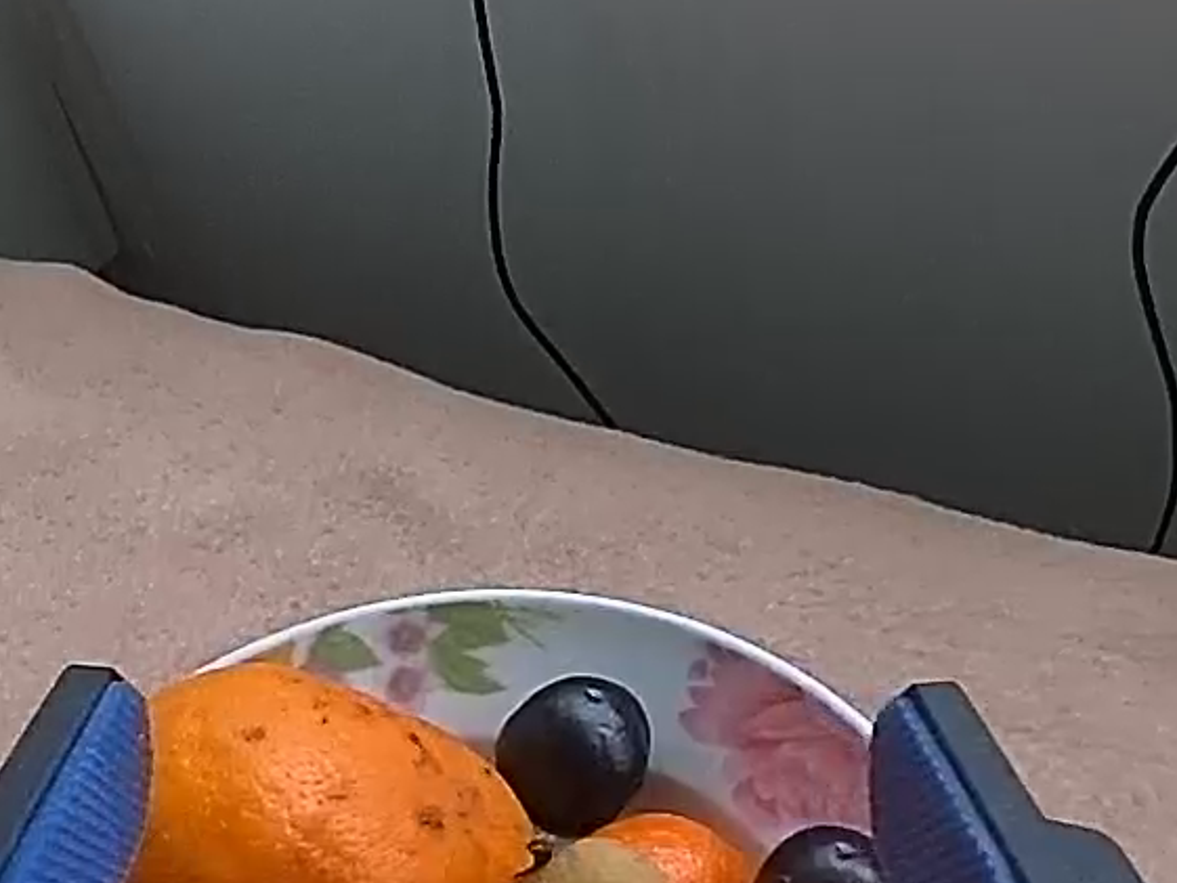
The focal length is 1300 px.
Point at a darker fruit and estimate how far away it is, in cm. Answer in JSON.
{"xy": [578, 747], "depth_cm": 20.7}
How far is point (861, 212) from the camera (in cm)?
39.2
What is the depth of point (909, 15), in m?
0.343
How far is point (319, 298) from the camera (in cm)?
57.5
